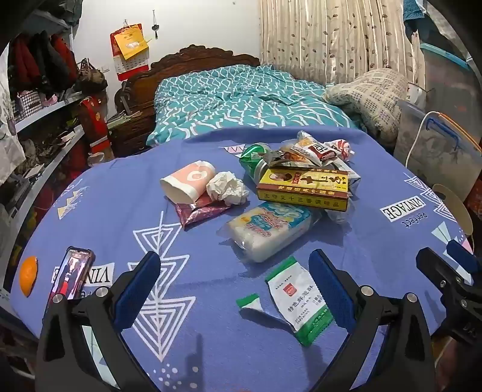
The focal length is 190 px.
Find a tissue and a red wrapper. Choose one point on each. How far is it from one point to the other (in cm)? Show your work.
Tissue: at (225, 187), depth ≈ 27.4 cm
Red wrapper: at (205, 208), depth ≈ 27.6 cm
Gap in the image plane ≈ 4.4 cm
Depth gap = 27.6 - 27.4 = 0.2 cm
Distance = √(gap in the image plane² + depth gap²) = √(4.4² + 0.2²) = 4.4 cm
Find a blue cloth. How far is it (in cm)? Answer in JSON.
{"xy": [191, 328], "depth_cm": 16.0}
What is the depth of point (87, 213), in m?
0.315
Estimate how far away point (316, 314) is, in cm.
15.5
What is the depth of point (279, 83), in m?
1.507
